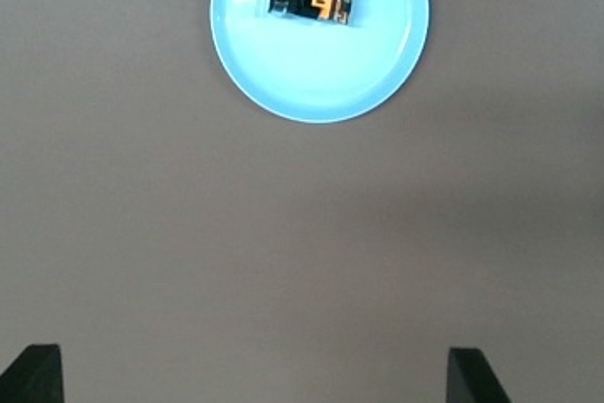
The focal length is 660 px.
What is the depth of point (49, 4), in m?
0.585
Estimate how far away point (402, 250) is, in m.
0.604
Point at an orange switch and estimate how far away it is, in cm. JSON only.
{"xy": [314, 0], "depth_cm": 53.4}
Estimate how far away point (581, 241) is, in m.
0.594
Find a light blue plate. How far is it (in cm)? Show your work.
Position in the image: (257, 69)
Edges: (210, 12), (429, 12)
Size in pixels = 429 - 210 = 219 px
Physical size ~ 18.7 cm
Distance = focal length * physical size / size in pixels = 660 * 18.7 / 219 = 56.4 cm
